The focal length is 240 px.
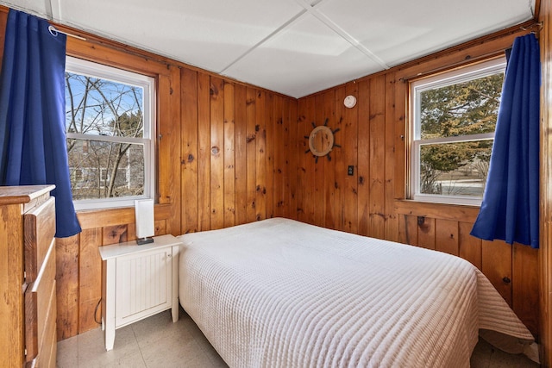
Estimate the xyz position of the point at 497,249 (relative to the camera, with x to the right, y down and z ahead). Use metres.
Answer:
(1.63, 0.48, 1.76)

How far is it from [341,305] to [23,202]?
1.19 metres

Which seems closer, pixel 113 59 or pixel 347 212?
pixel 113 59

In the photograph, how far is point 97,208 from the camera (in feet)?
6.01

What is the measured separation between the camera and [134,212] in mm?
1947

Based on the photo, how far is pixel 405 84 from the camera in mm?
2201

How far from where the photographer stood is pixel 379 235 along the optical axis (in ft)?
7.81

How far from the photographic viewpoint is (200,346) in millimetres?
1641

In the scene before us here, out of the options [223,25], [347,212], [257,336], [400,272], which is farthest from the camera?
[347,212]

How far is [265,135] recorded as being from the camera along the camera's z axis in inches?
115

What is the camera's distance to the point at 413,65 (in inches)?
83.8

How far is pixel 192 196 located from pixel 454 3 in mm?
2399

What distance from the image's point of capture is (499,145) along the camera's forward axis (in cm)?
163

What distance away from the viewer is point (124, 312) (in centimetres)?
164

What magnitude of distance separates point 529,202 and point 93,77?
10.6 feet

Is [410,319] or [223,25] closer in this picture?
[410,319]

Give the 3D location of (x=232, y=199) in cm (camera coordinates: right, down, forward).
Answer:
(-48, 17, 263)

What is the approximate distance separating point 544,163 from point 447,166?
2.62 feet

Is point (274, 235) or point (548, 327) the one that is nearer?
point (548, 327)

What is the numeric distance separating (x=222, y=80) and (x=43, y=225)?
2047 millimetres

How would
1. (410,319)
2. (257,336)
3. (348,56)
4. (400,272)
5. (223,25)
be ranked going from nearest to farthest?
(410,319) < (257,336) < (400,272) < (223,25) < (348,56)

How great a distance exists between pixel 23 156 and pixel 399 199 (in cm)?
283

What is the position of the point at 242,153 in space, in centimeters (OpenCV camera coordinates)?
(-38, -34, 271)
